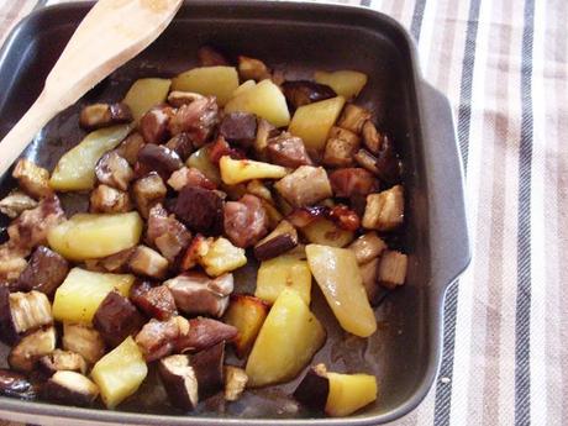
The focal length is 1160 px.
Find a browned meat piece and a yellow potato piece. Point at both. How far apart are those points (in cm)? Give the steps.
Browned meat piece: at (201, 293), depth ≈ 63.8 cm
Yellow potato piece: at (95, 235), depth ≈ 66.8 cm
Gap across the image ≈ 7.1 cm
Depth gap = 66.8 − 63.8 = 3.0 cm
Total distance = √(gap across the image² + depth gap²) = √(7.1² + 3.0²) = 7.7 cm
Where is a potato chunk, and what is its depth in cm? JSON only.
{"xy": [284, 341], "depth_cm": 62.4}
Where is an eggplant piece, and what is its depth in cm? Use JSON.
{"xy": [71, 389], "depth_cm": 59.9}
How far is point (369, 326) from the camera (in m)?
0.637
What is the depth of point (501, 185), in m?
0.731
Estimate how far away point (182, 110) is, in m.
0.712
